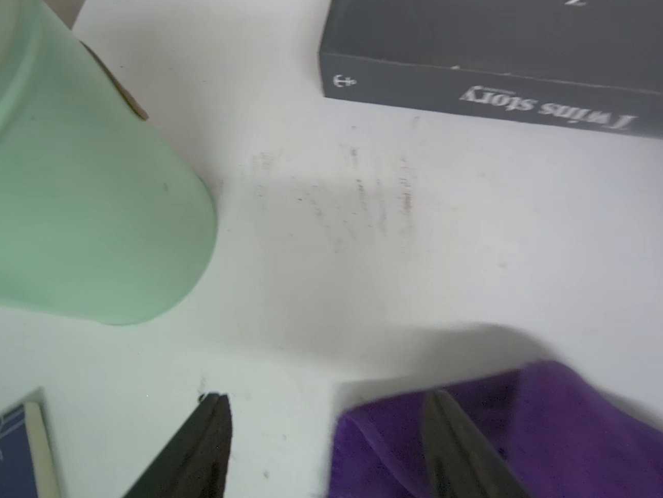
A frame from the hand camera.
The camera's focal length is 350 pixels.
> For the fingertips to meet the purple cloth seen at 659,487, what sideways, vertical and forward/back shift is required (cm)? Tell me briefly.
Should be 13.4 cm right, 6.8 cm down and 1.5 cm forward.
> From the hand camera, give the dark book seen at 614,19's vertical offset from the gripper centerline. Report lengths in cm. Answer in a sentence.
Jog 9.1 cm up.
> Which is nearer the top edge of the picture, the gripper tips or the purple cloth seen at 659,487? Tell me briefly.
The gripper tips are closer to the top edge than the purple cloth seen at 659,487.
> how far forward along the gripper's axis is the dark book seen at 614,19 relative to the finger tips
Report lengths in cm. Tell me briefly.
Around 16.9 cm to go.
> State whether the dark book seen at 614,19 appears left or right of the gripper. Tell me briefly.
Should be right.
